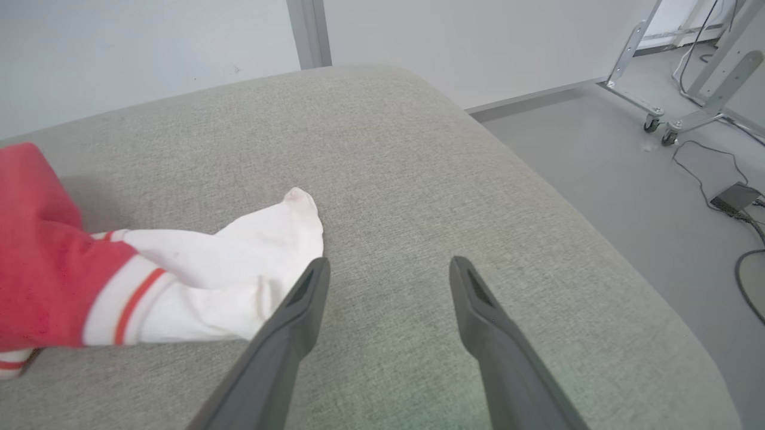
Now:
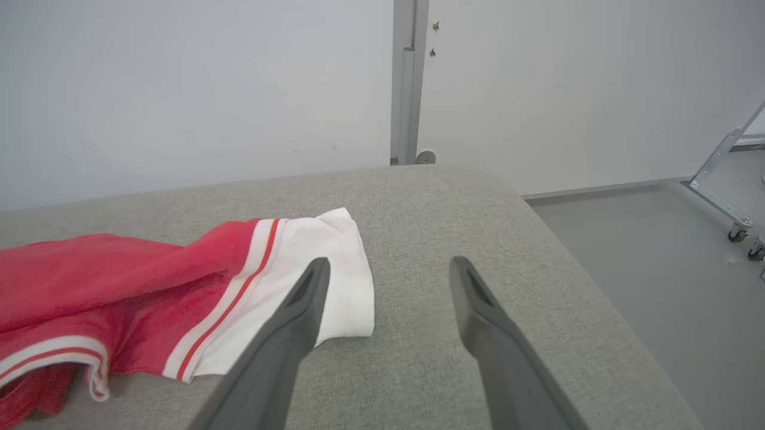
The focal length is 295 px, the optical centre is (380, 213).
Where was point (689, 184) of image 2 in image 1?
[606, 84]
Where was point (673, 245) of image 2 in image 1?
[593, 140]
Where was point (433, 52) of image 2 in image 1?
out of view
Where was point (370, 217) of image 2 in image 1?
[264, 103]
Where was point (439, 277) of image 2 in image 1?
[336, 140]
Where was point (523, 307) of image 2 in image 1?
[421, 153]
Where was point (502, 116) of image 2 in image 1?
[416, 21]
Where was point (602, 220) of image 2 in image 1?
[529, 128]
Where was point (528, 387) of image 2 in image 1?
on the gripper
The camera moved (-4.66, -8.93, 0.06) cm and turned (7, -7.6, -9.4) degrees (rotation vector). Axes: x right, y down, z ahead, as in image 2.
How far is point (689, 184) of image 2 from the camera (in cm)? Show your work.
Match in image 1: (606, 84)
Lens distortion: too large to triangulate
Depth ≈ 89.9 cm
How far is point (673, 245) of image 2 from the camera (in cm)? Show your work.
Match in image 1: (593, 140)
Lens distortion: too large to triangulate
Depth ≈ 78.4 cm
